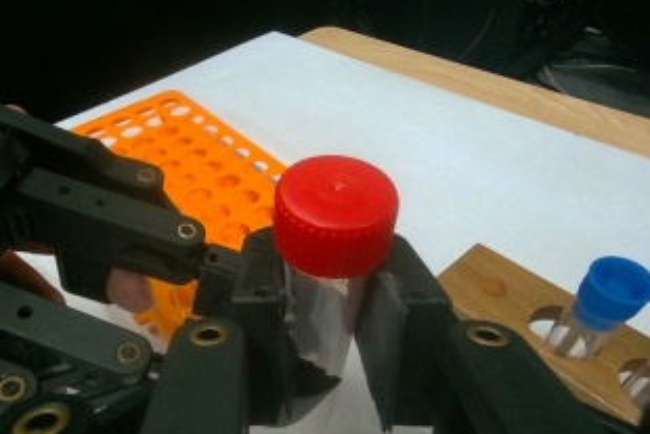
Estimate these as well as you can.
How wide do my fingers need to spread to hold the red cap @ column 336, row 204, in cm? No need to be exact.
2 cm
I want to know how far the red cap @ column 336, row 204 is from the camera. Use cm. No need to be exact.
7 cm
